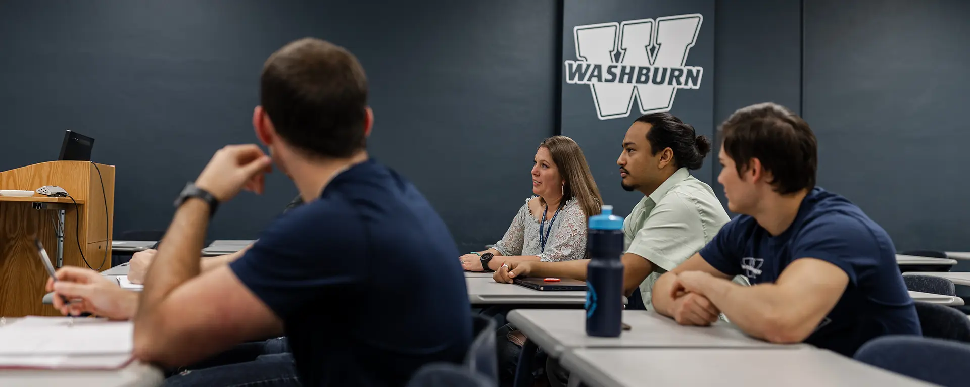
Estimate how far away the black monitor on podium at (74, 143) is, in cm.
370.7
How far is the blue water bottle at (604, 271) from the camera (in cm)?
136.3
